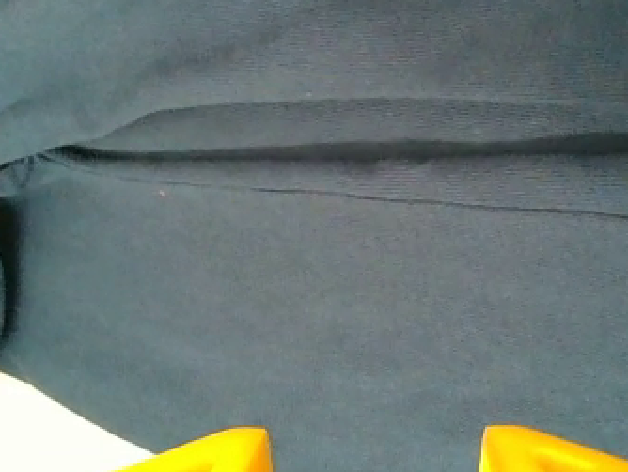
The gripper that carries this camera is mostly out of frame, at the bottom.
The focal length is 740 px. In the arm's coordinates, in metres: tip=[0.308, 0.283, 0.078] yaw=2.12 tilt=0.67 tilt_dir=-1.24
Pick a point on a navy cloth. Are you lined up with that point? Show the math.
Navy cloth: pixel (384, 94)
Where the gripper would land if lowered straight down: (583, 278)
Error right in the picture ≈ -0.046 m
Error up in the picture ≈ 0.032 m
Picture right, in the arm's axes = (cos(yaw), sin(yaw)) = (cos(2.12), sin(2.12)) = (-0.522, 0.853)
Picture up, in the arm's axes = (-sin(yaw), cos(yaw)) = (-0.853, -0.522)
Move = error right × picture right + error up × picture up = -0.046 × (-0.522, 0.853) + 0.032 × (-0.853, -0.522) = (-0.003, -0.056) m
New position = tip + move = (0.308, 0.283) + (-0.003, -0.056) = (0.305, 0.227) m
Distance to move = √((-0.003)² + (-0.056)²) = 0.056 m
Lined up (within 0.02 m)? 0.056 ≥ 0.02, so no
